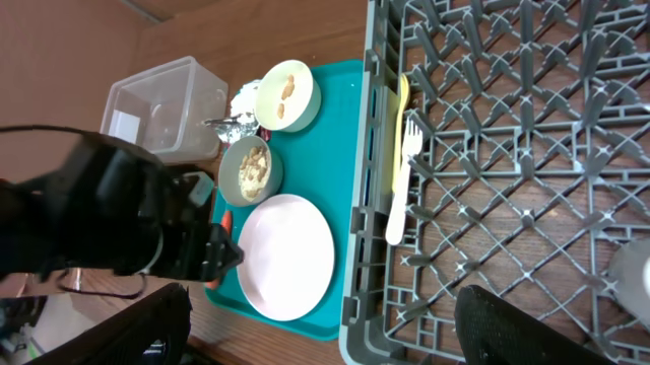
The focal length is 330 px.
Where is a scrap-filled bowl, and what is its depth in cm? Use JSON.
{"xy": [251, 170], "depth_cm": 57.7}
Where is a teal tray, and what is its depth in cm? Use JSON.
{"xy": [317, 150], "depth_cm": 52.4}
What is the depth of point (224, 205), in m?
0.612
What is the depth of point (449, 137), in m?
0.406
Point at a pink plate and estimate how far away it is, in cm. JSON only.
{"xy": [285, 269], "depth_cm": 50.9}
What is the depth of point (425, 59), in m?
0.448
